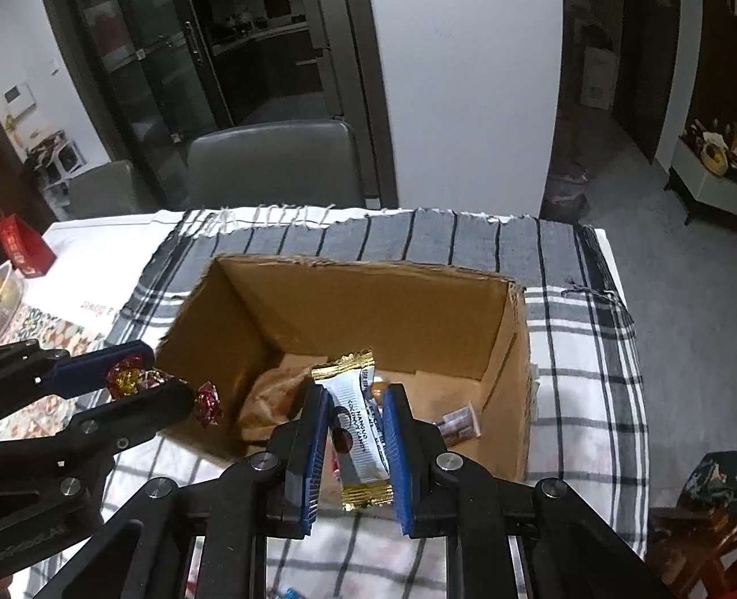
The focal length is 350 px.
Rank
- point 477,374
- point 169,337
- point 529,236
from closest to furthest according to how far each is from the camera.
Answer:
1. point 169,337
2. point 477,374
3. point 529,236

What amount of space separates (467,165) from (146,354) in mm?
1304

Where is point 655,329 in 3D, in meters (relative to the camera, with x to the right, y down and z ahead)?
(1.168, 0.119, 1.077)

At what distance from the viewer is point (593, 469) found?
25.0 cm

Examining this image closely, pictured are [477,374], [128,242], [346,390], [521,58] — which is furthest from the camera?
[521,58]

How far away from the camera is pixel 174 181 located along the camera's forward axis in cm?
173.4

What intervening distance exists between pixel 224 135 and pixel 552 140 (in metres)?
1.08

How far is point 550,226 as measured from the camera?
17.71 inches

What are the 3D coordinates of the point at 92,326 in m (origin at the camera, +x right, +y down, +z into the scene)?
(-0.463, 0.046, 0.459)

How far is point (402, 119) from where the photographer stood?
1.14 metres

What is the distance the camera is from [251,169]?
1.919 ft

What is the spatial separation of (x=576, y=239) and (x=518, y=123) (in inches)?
32.84

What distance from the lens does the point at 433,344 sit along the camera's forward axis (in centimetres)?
29.1

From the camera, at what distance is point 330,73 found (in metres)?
1.28

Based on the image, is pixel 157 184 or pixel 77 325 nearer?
pixel 77 325

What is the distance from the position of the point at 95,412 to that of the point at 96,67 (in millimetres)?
2082

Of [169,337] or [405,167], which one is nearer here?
[169,337]

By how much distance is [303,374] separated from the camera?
1.039 ft

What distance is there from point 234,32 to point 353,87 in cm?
266.7

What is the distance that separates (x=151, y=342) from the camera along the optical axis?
418mm

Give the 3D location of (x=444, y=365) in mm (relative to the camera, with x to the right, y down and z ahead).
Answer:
(70, 60, 313)

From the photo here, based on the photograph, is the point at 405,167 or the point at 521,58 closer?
the point at 521,58

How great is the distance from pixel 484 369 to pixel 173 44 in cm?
168.0
